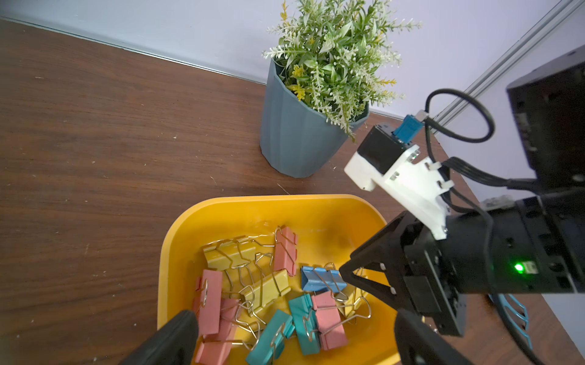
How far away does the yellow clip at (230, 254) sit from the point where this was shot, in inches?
8.7
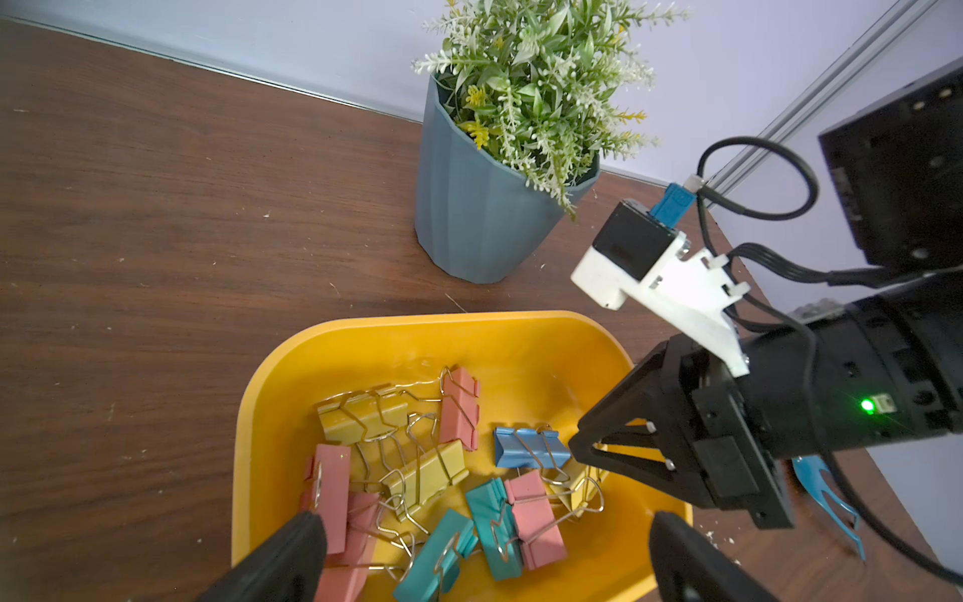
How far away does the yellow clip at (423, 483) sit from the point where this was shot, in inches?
8.2
